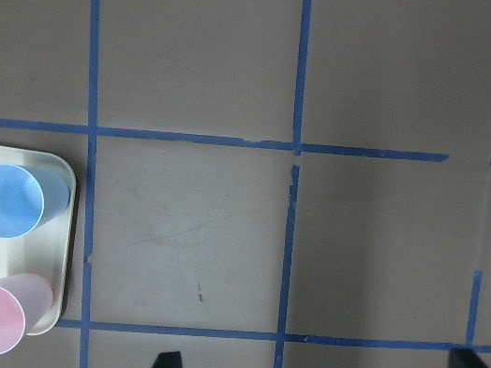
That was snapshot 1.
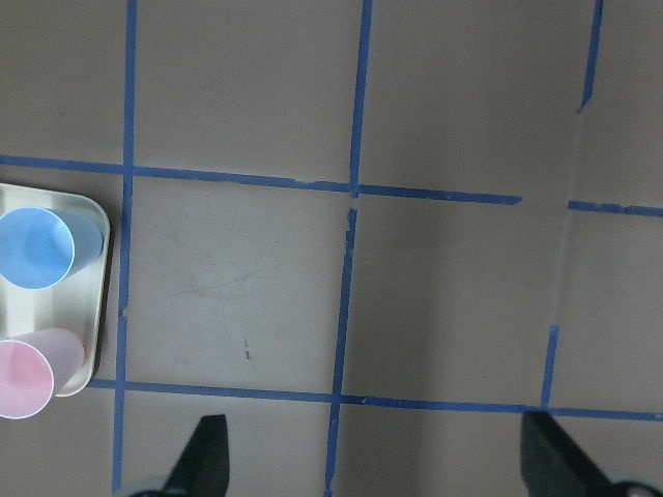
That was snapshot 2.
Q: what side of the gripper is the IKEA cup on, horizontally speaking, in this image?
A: left
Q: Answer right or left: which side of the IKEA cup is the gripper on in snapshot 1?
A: right
